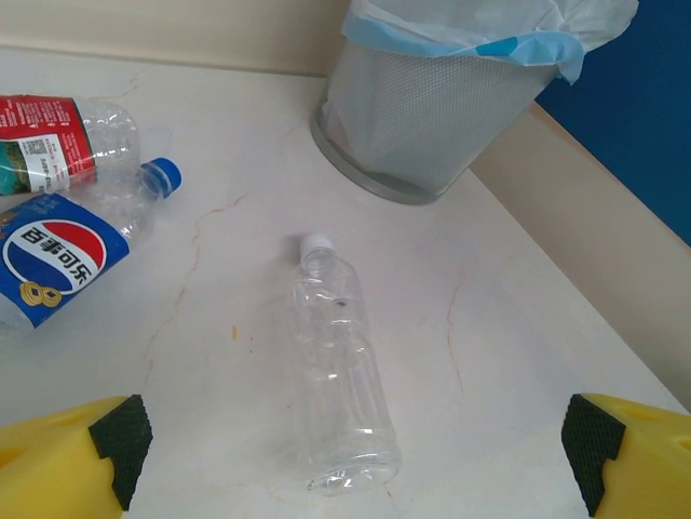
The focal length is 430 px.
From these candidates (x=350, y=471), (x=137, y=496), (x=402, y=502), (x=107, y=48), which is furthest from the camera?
(x=107, y=48)

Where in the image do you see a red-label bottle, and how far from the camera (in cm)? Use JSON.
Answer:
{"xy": [64, 141], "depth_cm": 30.9}

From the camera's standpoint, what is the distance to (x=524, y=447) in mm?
379

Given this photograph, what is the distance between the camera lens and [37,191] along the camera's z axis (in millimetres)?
303

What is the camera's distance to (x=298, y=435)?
29.7 cm

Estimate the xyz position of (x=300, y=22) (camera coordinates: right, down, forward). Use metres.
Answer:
(-0.064, -0.335, 0.597)

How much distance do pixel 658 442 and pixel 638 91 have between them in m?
0.624

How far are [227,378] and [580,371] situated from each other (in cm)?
40.1

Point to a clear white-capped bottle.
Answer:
(341, 367)

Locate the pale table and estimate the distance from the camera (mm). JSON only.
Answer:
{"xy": [518, 357], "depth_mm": 450}

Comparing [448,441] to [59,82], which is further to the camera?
[59,82]

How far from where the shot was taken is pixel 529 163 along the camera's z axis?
0.663 m

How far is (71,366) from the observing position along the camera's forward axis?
0.262 metres

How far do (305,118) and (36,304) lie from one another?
404mm

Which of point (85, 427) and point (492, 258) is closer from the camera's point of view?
point (85, 427)

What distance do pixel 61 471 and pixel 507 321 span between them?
474mm

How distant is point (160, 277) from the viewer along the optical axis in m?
0.326

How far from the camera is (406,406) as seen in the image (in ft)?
1.154

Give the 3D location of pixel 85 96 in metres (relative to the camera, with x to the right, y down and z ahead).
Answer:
(-0.254, -0.158, 0.410)

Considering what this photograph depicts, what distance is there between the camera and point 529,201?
67.5cm
